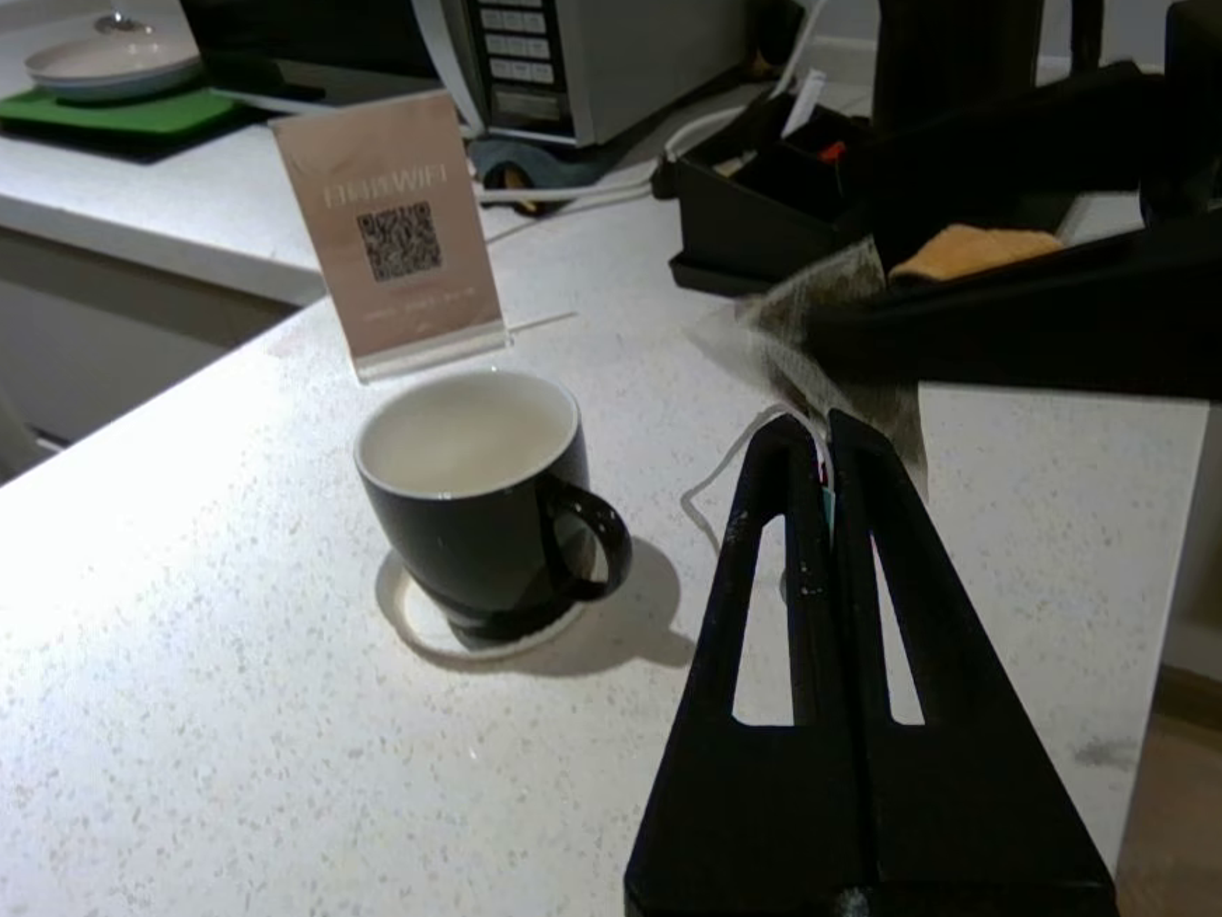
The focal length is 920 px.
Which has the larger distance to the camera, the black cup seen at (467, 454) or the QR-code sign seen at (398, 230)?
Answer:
The QR-code sign
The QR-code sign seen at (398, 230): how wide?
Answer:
4.2 cm
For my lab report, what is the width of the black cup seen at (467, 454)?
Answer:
8.3 cm
